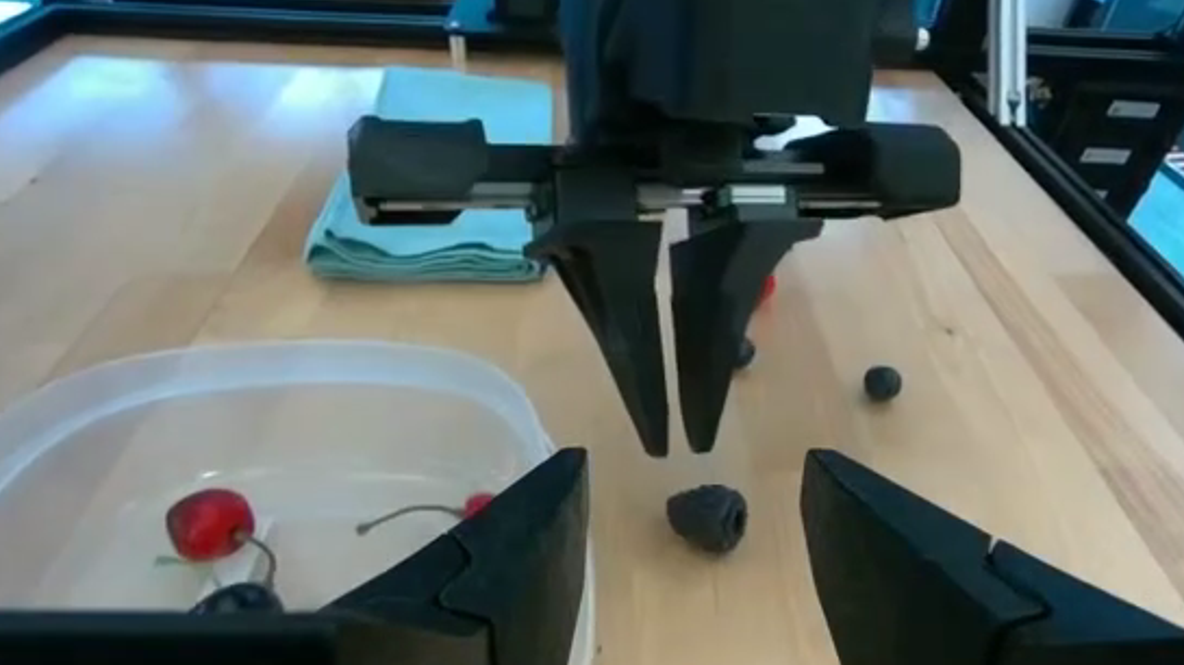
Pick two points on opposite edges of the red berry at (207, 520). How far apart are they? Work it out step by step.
True size ≈ 2.1 cm
Edge pixels: (195, 495), (225, 555)
Apparent size = sqrt((225 - 195)^2 + (555 - 495)^2) = 67 px
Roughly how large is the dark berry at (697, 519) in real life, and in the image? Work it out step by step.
True size ≈ 2.6 cm
Edge pixels: (670, 519), (746, 519)
Apparent size = 746 - 670 = 76 px
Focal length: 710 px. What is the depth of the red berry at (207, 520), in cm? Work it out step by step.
Distance from the camera = focal length * true size / apparent size = 710 * 2.1 / 67 = 22.3 cm
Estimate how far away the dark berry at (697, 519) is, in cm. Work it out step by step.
Distance from the camera = focal length * true size / apparent size = 710 * 2.6 / 76 = 24.3 cm
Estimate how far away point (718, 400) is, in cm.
22.1
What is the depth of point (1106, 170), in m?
0.66
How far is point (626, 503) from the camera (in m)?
0.25
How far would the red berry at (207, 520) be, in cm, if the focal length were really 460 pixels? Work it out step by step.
Distance from the camera = focal length * true size / apparent size = 460 * 2.1 / 67 = 14.4 cm
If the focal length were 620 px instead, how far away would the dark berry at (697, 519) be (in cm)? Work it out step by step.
Distance from the camera = focal length * true size / apparent size = 620 * 2.6 / 76 = 21.2 cm
